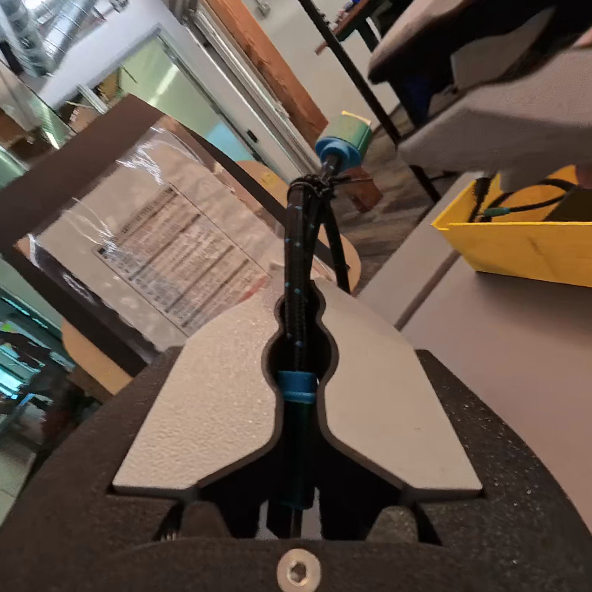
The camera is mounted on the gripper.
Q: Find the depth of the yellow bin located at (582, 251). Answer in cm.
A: Looks like 36.4 centimetres.
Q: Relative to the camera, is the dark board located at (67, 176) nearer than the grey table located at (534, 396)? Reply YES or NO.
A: NO
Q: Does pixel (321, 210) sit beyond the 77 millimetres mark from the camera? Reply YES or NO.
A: YES
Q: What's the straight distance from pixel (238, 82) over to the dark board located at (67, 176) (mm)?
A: I get 4802 millimetres.
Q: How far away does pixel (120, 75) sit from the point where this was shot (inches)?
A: I'd say 160.8 inches.
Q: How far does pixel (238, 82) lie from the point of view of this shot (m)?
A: Around 4.627 metres.
